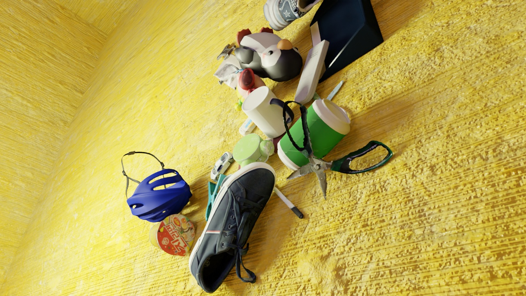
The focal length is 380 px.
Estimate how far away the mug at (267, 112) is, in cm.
86.9
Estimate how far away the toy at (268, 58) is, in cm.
97.6
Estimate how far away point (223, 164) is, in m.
0.99
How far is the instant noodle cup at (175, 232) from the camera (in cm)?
98.4
